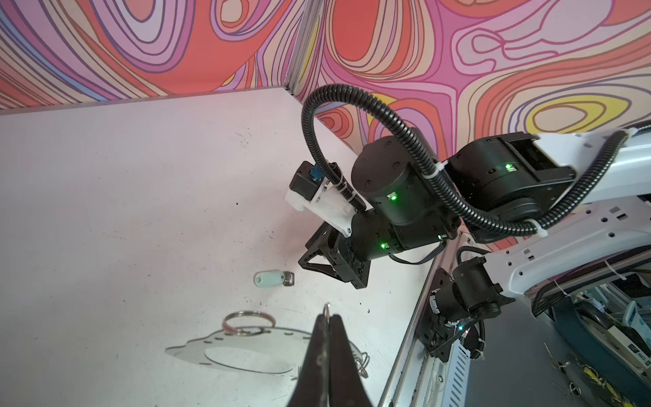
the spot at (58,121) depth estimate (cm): 40
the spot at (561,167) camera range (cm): 19
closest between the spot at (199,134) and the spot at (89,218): spot at (89,218)
